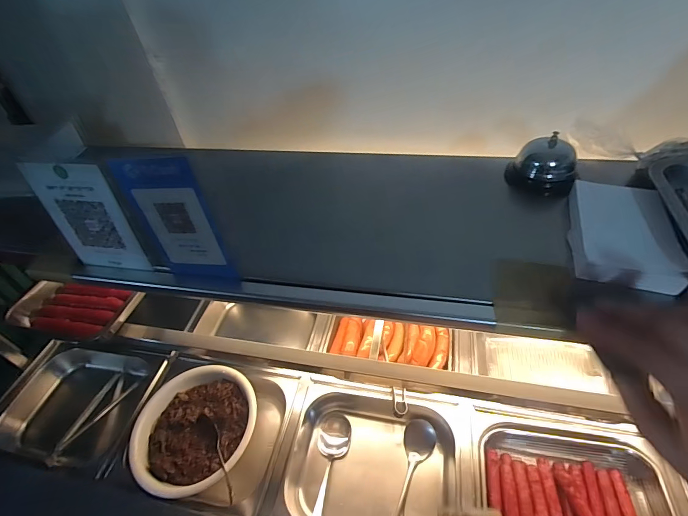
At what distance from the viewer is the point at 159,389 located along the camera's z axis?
88.1cm

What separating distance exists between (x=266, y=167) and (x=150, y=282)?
0.703 ft

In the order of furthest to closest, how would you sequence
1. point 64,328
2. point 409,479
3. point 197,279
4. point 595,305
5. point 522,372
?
1. point 522,372
2. point 409,479
3. point 64,328
4. point 197,279
5. point 595,305

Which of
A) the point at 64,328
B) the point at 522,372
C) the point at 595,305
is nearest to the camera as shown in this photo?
the point at 595,305

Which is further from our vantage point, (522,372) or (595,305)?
(522,372)

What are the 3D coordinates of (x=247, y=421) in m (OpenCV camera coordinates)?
(-0.201, 0.342, 0.753)

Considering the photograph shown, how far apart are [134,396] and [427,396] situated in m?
0.801

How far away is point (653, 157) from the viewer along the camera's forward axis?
16.21 inches

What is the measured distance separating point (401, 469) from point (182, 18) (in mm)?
1009

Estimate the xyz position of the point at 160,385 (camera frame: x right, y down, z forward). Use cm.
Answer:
(-46.8, 32.6, 91.6)

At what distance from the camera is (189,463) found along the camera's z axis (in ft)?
2.421

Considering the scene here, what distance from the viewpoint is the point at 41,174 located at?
343 mm

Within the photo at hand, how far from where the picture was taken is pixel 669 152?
407 millimetres

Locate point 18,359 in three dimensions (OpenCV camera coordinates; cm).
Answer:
(-87.3, 27.3, 96.5)

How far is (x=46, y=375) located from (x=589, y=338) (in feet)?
4.371

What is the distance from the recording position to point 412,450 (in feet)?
2.428

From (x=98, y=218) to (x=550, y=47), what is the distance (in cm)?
73.4

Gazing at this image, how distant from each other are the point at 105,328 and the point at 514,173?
0.644 m

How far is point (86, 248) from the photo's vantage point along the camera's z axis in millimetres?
418

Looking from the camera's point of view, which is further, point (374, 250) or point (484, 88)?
point (484, 88)

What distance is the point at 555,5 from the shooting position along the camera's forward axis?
1.936ft

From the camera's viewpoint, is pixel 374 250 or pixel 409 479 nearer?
pixel 374 250

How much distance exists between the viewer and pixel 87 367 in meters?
1.068
